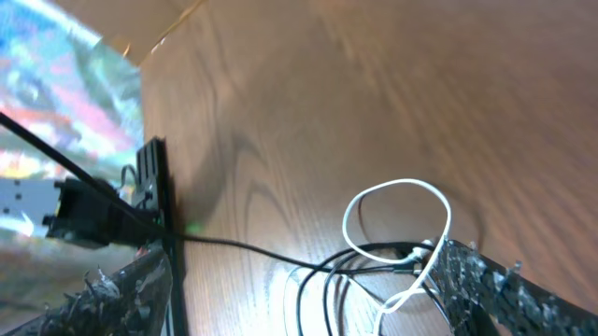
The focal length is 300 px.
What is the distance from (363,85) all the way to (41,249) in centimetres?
159.2

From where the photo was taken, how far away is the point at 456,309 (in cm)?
7.8

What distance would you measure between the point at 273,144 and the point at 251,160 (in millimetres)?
43

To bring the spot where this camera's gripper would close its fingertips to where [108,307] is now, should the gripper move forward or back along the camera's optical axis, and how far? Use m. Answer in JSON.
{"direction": "back", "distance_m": 0.030}

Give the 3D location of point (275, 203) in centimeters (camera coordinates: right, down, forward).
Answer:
(-2.9, 5.0, 41.6)

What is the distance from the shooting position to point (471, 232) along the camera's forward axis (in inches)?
11.07

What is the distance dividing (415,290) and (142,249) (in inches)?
15.92

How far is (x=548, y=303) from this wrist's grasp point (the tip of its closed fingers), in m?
0.062

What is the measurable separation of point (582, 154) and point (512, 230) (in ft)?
0.286

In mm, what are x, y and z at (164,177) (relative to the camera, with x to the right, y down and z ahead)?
(-244, 21, 563)

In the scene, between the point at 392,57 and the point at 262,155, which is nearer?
the point at 392,57

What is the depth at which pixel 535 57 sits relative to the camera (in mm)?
306

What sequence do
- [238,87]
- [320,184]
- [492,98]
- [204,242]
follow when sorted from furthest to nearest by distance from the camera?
[238,87]
[204,242]
[320,184]
[492,98]

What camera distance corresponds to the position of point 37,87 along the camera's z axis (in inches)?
32.70

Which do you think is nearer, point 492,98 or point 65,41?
point 492,98

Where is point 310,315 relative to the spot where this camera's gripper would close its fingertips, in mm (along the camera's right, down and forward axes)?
(16, 130, 239)

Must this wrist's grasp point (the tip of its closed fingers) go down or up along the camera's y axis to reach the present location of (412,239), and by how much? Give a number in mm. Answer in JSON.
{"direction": "down", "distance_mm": 39}

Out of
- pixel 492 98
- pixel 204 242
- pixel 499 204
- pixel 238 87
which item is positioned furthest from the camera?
pixel 238 87

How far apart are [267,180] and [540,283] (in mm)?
318

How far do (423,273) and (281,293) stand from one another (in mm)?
165

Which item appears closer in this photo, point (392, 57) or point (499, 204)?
point (499, 204)

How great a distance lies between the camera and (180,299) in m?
0.445

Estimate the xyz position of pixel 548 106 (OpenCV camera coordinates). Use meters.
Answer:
(0.239, -0.057, 0.285)

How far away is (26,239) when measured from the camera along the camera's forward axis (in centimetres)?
124.3

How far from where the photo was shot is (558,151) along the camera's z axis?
26.8cm

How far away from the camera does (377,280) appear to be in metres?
0.310

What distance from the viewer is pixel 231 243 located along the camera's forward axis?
0.430 meters
